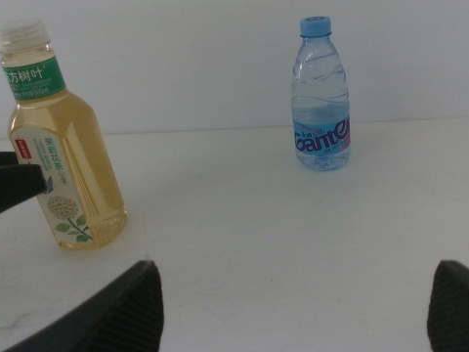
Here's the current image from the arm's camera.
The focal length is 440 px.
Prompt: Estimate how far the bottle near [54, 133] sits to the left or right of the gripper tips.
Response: Left 18.4 cm.

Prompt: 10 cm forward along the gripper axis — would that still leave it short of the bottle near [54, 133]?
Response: Yep.

